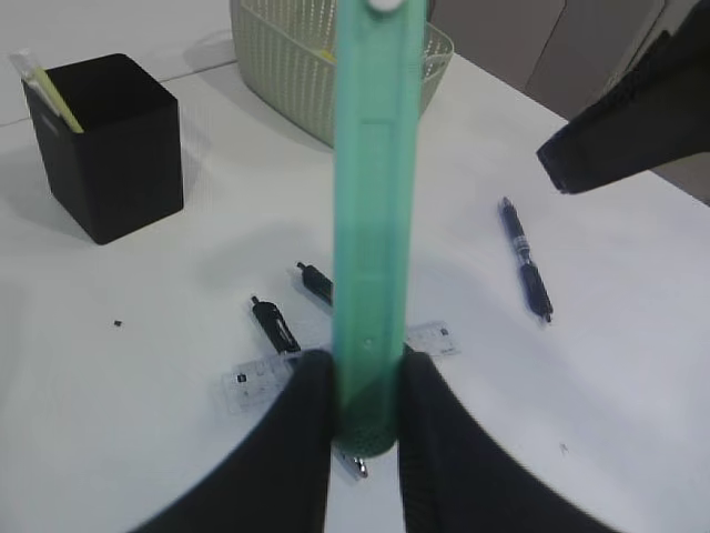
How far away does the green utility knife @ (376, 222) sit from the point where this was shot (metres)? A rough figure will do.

The camera is 0.10 m from the green utility knife @ (376, 222).

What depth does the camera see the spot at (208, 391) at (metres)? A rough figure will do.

Looks like 0.35 m.

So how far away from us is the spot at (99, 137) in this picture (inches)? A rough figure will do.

Looks like 13 in.

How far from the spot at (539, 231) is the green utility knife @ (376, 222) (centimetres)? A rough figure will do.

I get 45 cm.

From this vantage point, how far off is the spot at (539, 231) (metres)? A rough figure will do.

The spot at (539, 231) sits about 0.51 m away.

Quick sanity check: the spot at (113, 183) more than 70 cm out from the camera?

No.

